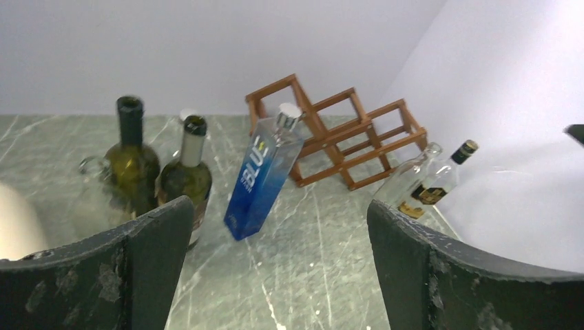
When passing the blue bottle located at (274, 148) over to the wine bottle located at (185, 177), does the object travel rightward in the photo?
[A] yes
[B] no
B

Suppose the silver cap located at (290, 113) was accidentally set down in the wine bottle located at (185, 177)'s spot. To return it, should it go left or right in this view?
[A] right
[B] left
A

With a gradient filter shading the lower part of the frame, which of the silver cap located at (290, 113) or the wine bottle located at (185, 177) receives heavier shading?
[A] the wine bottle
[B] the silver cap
A

